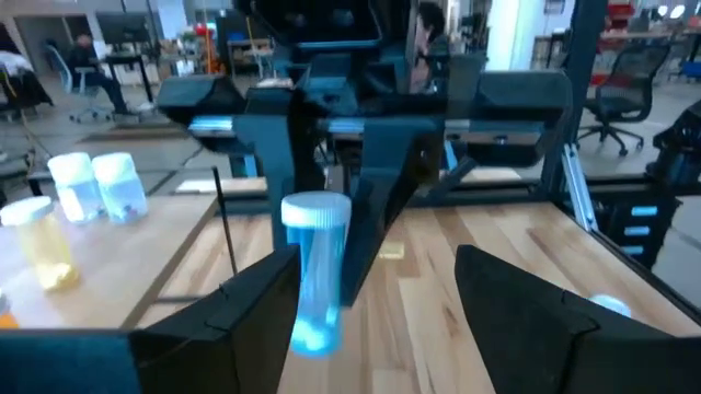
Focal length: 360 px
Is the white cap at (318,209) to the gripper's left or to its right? Confirmed: left.
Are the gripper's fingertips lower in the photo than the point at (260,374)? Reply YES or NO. NO.
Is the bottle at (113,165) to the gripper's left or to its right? Confirmed: left.
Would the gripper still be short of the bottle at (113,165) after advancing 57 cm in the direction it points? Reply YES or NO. NO.
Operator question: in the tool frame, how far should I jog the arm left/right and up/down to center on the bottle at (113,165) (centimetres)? Shift 23.8 cm to the left and 2.8 cm down.
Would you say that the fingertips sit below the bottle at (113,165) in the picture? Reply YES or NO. YES.
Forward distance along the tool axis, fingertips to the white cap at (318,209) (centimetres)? Still 2.9 cm.
